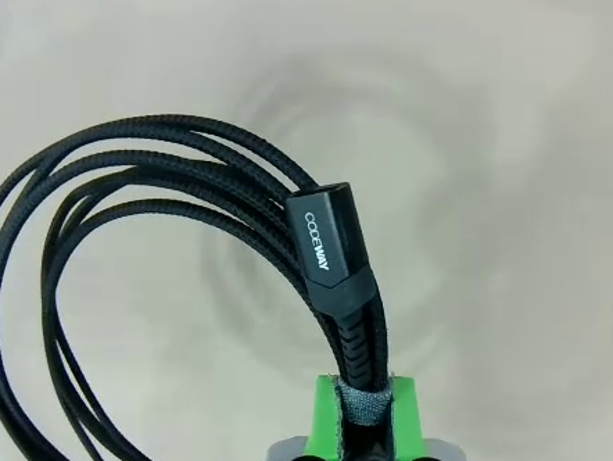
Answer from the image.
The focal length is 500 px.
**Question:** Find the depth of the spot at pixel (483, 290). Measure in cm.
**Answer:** 24.0

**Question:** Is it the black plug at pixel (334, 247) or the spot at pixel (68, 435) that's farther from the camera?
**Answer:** spot at pixel (68, 435)

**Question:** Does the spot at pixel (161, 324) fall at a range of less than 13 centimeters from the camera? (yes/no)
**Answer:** no

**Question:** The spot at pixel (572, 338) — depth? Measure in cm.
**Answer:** 23.0

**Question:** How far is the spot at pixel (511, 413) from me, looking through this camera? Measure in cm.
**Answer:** 23.9

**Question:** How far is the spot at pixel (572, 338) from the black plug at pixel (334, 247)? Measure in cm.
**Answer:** 17.9

